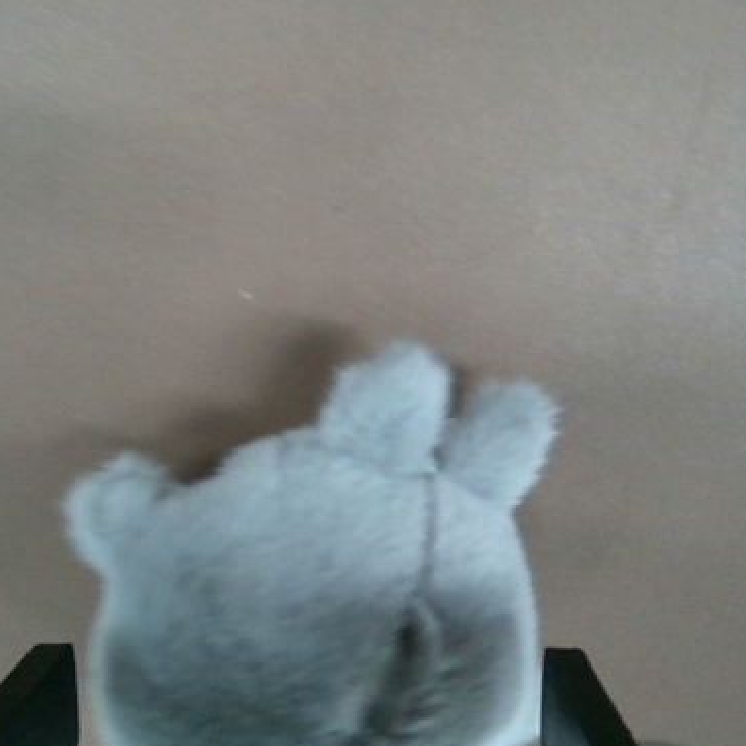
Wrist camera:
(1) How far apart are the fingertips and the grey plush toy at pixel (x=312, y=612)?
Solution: 33 millimetres.
